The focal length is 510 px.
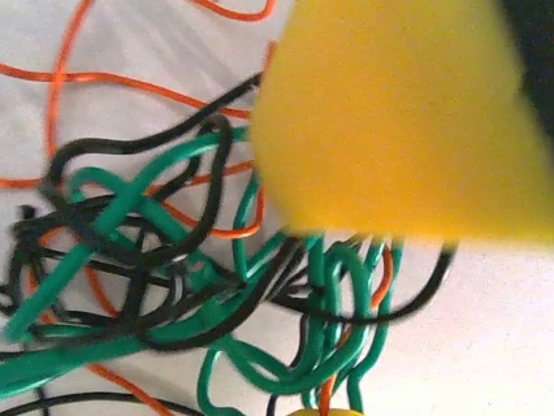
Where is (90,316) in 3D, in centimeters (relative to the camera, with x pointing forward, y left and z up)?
(11.4, 4.1, -2.4)

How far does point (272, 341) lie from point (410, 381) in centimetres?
4.4

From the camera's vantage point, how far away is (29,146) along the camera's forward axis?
0.118 meters

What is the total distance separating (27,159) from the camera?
0.384 ft

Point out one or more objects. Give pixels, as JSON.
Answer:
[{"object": "cables", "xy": [160, 261]}, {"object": "single orange cable", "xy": [325, 403]}]

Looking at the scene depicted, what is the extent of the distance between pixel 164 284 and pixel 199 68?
54 millimetres

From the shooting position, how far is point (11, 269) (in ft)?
0.358

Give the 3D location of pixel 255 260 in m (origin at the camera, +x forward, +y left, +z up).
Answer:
(0.121, 0.005, -0.013)

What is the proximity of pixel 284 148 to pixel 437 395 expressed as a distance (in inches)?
4.54

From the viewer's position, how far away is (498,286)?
15.4 cm

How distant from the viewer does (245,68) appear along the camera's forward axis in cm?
13.5

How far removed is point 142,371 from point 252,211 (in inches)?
1.81

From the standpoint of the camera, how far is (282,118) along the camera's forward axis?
0.057m

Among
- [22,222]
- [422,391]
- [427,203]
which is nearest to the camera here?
[427,203]

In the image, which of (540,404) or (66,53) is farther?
(540,404)

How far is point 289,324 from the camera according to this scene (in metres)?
0.132

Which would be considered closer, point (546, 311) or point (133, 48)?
point (133, 48)

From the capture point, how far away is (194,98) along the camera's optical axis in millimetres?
130
